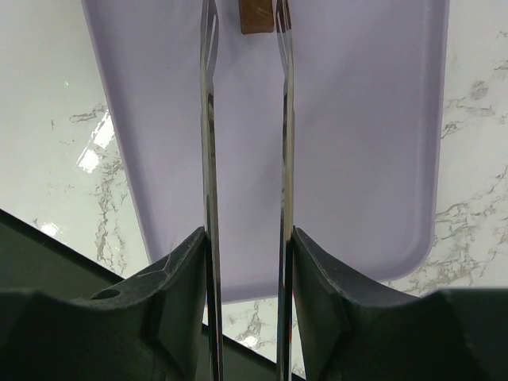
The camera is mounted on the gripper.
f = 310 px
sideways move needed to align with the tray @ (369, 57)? right: 8.2 cm
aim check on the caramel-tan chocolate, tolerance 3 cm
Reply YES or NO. NO
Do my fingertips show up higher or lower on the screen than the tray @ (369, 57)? lower
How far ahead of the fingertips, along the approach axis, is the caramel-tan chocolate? ~11.6 cm
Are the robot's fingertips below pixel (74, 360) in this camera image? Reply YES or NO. NO
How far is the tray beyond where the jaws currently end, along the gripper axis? ~12.2 cm
